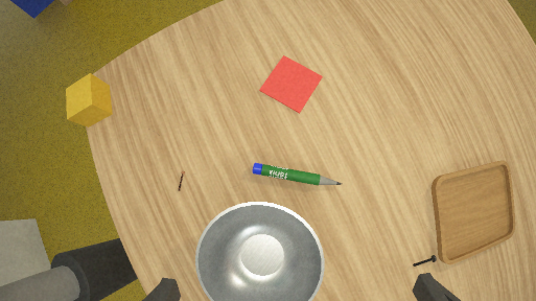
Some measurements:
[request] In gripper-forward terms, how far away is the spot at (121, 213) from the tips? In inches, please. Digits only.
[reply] 7.3
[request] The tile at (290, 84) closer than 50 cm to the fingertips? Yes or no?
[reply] Yes.
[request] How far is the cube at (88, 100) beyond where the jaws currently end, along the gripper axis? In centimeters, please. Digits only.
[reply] 20.3
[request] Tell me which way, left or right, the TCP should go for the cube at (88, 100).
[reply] left
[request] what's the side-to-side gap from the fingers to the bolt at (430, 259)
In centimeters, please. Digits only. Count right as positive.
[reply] 18.3
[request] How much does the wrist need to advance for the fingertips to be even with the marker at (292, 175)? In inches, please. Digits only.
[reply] 7.6
